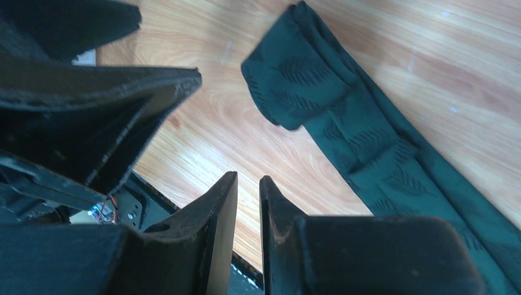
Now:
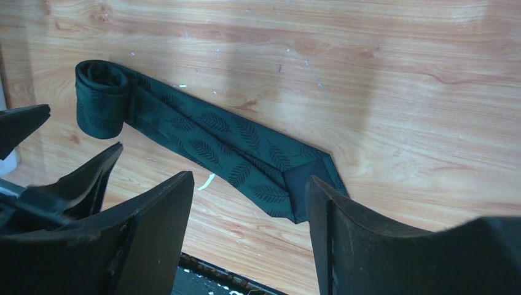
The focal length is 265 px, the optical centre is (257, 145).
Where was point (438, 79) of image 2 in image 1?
out of view
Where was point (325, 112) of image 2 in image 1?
out of view
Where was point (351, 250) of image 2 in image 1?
on the gripper
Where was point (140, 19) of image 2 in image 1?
[338, 17]
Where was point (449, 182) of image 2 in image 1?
out of view
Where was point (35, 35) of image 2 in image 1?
out of view
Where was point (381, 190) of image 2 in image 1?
out of view
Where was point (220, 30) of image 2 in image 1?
[478, 85]
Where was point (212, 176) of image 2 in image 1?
hidden
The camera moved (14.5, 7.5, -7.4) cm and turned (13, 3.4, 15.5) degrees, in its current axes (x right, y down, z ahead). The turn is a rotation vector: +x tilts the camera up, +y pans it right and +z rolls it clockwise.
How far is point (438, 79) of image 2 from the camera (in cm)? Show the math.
Match in image 1: out of view, so can't triangulate
Depth ≈ 19.3 cm
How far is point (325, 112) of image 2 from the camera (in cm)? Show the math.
Match in image 1: out of view, so can't triangulate
Depth ≈ 22.9 cm
